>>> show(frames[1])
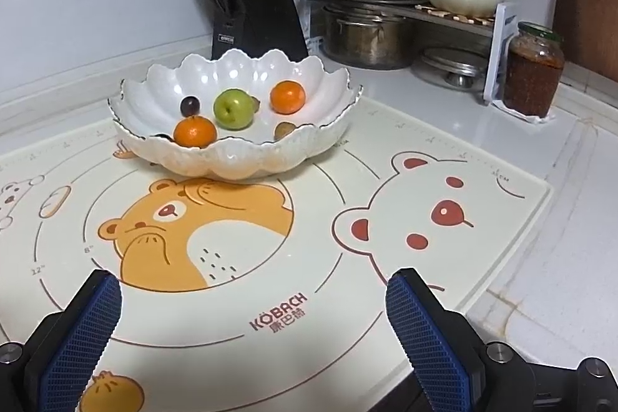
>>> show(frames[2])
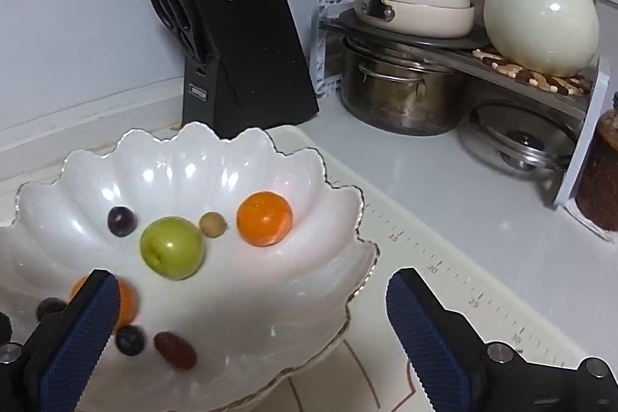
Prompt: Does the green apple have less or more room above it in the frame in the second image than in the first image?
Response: More.

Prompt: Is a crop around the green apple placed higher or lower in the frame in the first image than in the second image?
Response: Higher.

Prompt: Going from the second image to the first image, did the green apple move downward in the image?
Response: No.

